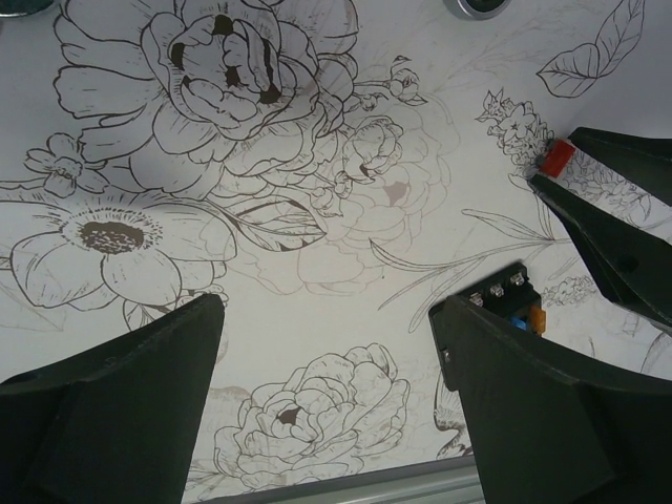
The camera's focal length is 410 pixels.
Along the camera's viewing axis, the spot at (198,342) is 13 centimetres out.
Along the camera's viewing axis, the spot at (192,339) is 12 centimetres out.
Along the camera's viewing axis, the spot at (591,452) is 6 centimetres out.
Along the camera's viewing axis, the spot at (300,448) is 28 centimetres out.
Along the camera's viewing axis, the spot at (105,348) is 9 centimetres out.
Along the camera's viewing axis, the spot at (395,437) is 31 centimetres out.
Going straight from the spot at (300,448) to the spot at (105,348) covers 22 centimetres.
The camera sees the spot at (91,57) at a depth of 14 centimetres.
